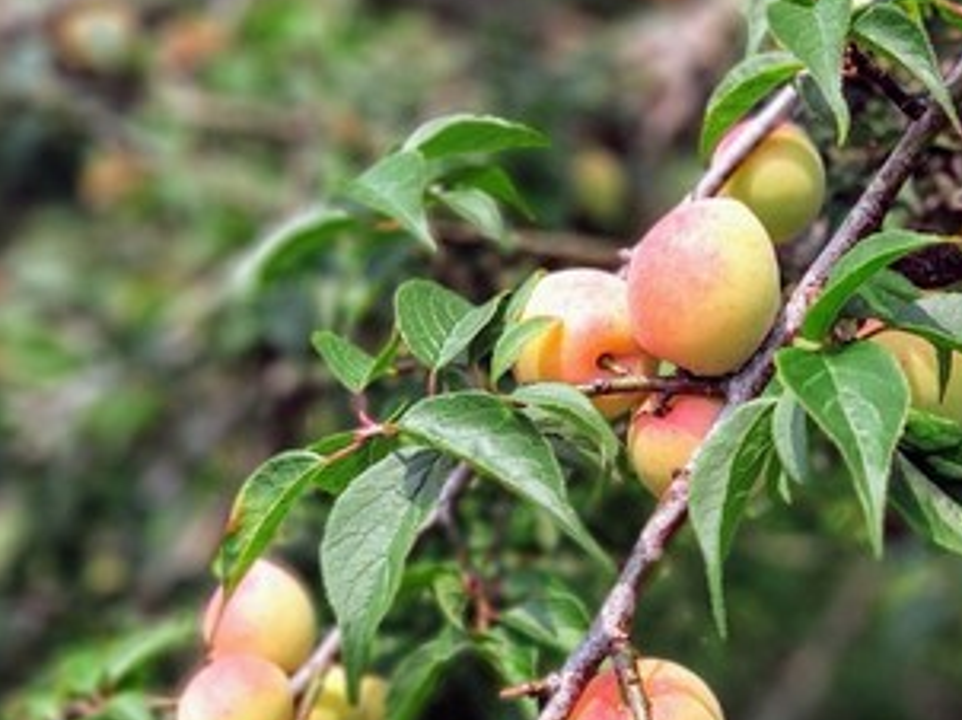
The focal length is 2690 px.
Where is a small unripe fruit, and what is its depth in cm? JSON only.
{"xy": [705, 288], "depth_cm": 57.5}
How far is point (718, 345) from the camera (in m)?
0.583
